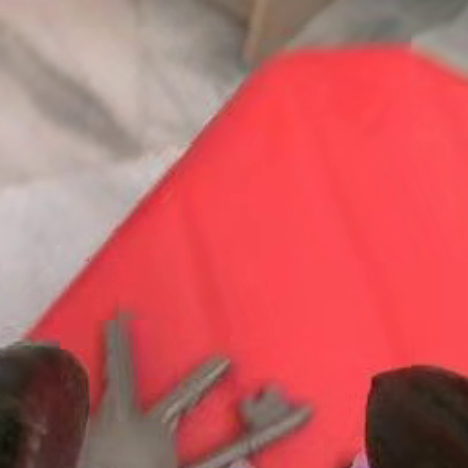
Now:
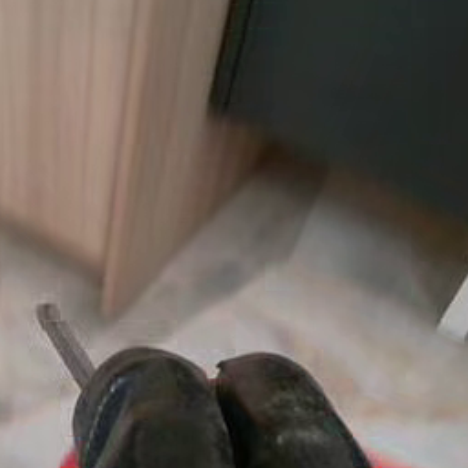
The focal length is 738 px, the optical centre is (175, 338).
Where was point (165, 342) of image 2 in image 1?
hidden
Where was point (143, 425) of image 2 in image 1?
on the gripper
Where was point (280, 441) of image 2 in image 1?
on the gripper
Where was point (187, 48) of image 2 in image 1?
out of view
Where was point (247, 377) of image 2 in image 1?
on the gripper
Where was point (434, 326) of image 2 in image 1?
out of view
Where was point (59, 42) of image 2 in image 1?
out of view
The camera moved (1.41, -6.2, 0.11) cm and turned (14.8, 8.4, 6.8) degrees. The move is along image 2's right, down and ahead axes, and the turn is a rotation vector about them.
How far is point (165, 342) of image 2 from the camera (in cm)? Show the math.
Same point in image 1: hidden, so can't triangulate
Depth ≈ 86.6 cm
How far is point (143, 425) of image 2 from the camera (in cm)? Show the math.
Same point in image 1: it moves with the camera, so can't triangulate
Depth ≈ 6.8 cm
